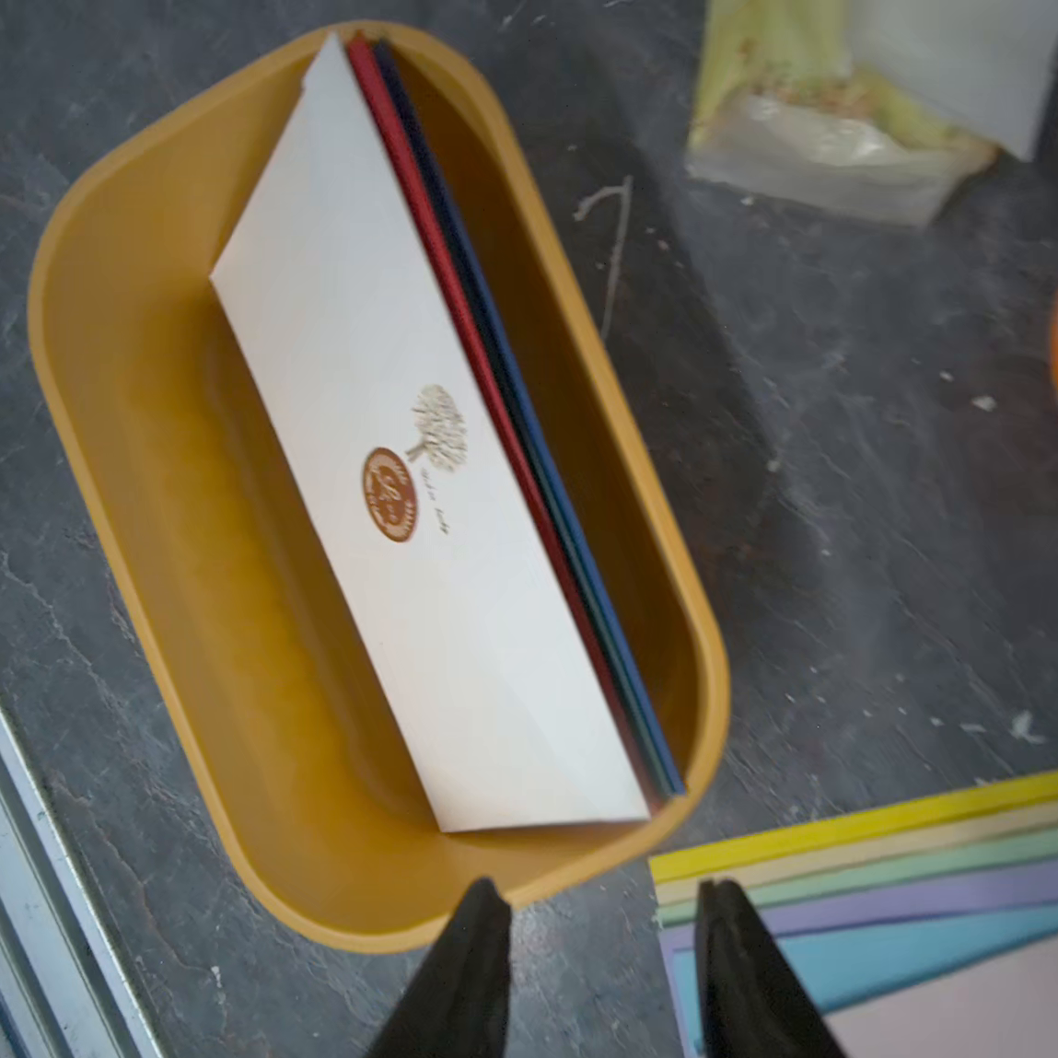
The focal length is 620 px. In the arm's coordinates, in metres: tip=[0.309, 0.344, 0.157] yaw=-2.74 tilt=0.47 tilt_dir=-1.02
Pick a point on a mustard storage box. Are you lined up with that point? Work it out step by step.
Mustard storage box: pixel (341, 854)
Going straight down, the gripper lands at: (640, 749)
Error right in the image ≈ -0.102 m
Error up in the image ≈ -0.047 m
Image right, in the arm's axes = (cos(yaw), sin(yaw)) = (cos(-2.74), sin(-2.74)) = (-0.920, -0.391)
Image up, in the arm's axes = (-sin(yaw), cos(yaw)) = (0.391, -0.920)
Move = error right · image right + error up · image up = -0.102 · (-0.920, -0.391) + (-0.047) · (0.391, -0.920) = (0.075, 0.083) m
Target = tip + move = (0.309, 0.344) + (0.075, 0.083) = (0.384, 0.427) m
Distance to move = √(0.075² + 0.083²) = 0.112 m
Lined up (within 0.02 m)? 0.112 ≥ 0.02, so no
